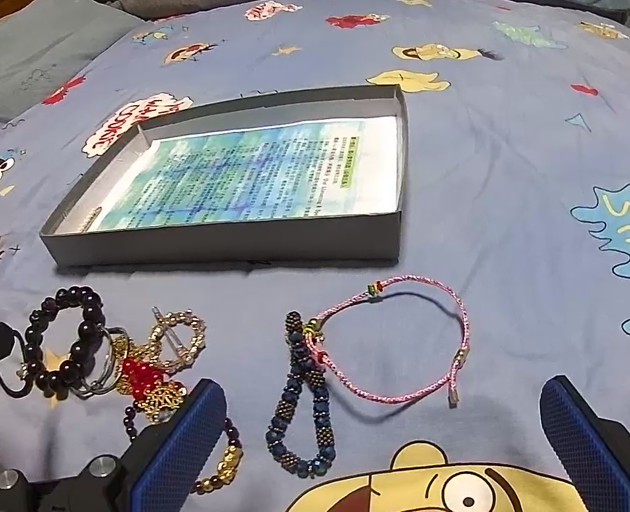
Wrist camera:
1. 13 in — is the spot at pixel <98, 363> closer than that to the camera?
Yes
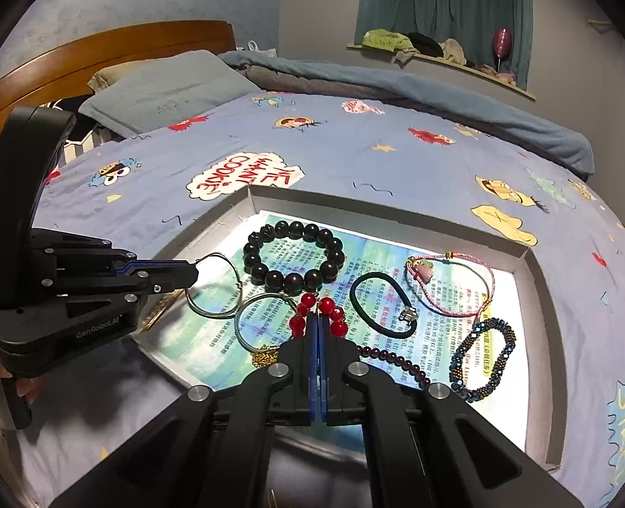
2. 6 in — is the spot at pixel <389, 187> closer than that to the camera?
No
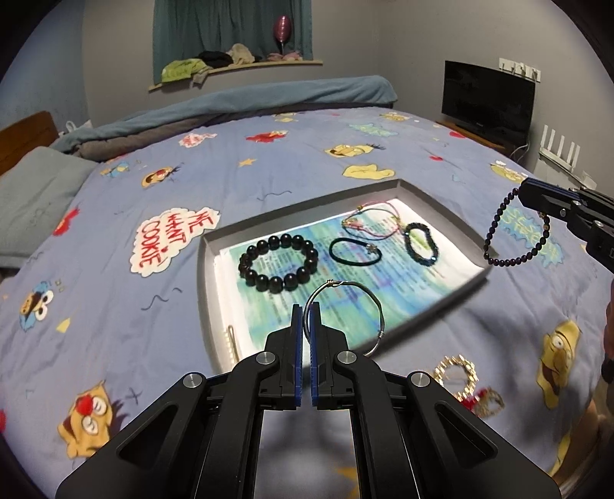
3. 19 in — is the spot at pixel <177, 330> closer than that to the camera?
Yes
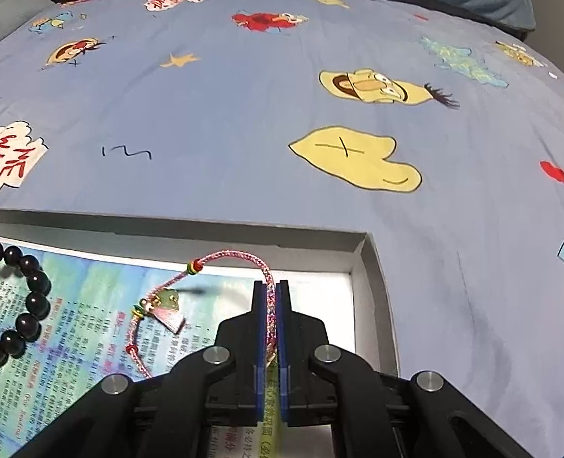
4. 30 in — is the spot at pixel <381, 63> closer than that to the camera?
Yes
